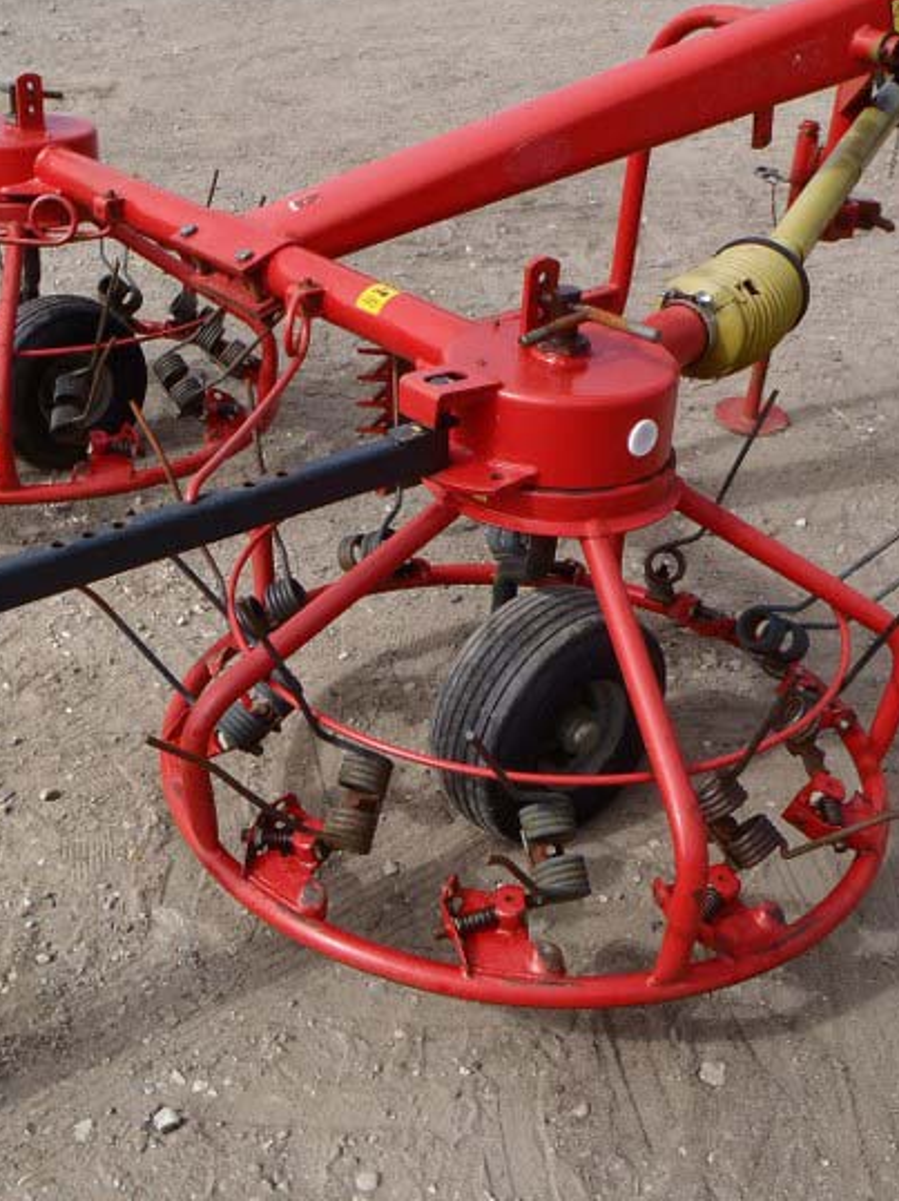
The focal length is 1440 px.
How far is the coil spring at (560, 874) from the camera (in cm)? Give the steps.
Edge pixels: (530, 877), (589, 877)
Physical size ≈ 6.9 cm
Apparent size = 589 - 530 = 59 px
Distance from the camera = focal length · physical size / apparent size = 1440 · 6.9 / 59 = 168.4 cm
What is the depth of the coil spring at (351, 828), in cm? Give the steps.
Edge pixels: (323, 822), (379, 822)
Physical size ≈ 6.8 cm
Apparent size = 379 - 323 = 56 px
Distance from the camera = focal length · physical size / apparent size = 1440 · 6.8 / 56 = 174.9 cm
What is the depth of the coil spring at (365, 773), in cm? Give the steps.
Edge pixels: (339, 765), (390, 780)
Physical size ≈ 6.6 cm
Apparent size = √((390 - 339)² + (780 - 765)²) = 53 px
Distance from the camera = focal length · physical size / apparent size = 1440 · 6.6 / 53 = 179.3 cm
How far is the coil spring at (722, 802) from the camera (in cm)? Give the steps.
Edge pixels: (700, 810), (745, 789)
Physical size ≈ 6.2 cm
Apparent size = √((745 - 700)² + (810 - 789)²) = 50 px
Distance from the camera = focal length · physical size / apparent size = 1440 · 6.2 / 50 = 178.6 cm
